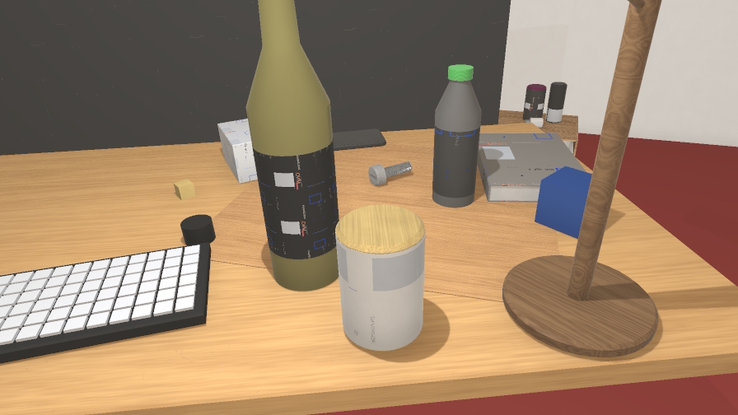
Is the bolt at column 381, row 173 at less than 30 cm from the camera? No.
Along the camera's viewing axis, how much farther is pixel column 427, row 44 than the book at column 520, row 164? Tell me briefly. Around 35.8 cm, I think.
The bolt at column 381, row 173 and the bottle at column 456, row 141: distance? Tell me briefly. ~13.6 cm
What is the range offset of the block at column 563, row 200 behind pixel column 676, row 338? Tell me briefly. About 13.7 cm.
From this vantage point, how far off is the bottle at column 456, row 141? Tell me briefly. Around 57.7 cm.
camera to pixel column 599, row 184 distance pls
Tell me briefly. Around 37.5 cm.
What distance separates pixel column 347, row 365 from the camera? Tell me briefly. The camera is 39.1 cm from pixel column 347, row 365.
I'd like the distance from the camera to pixel column 207, row 242. Tell me briefly. About 54.1 cm from the camera.
